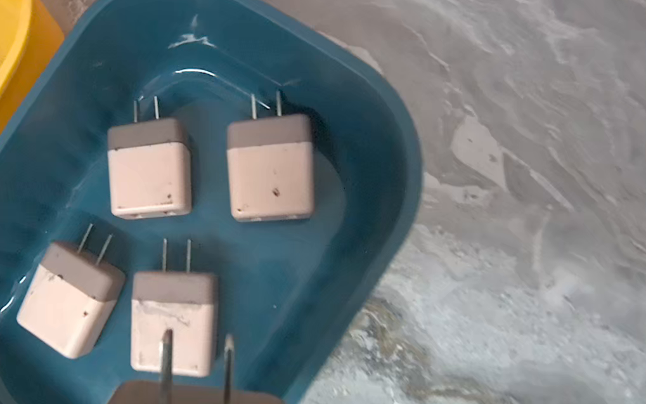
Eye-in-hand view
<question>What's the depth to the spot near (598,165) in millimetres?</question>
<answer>~247mm</answer>
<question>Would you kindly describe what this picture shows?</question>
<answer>The picture shows several pale pink and greyish-brown power adapters with metal prongs in a blue-green tray, which rests on a grey marble-patterned surface.</answer>
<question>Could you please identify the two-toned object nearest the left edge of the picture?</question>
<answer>A two-pronged power adapter</answer>
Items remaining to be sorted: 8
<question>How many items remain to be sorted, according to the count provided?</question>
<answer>There are 8 items remaining to be sorted.</answer>
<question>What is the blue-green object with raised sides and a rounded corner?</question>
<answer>It is a shallow plastic tray.</answer>
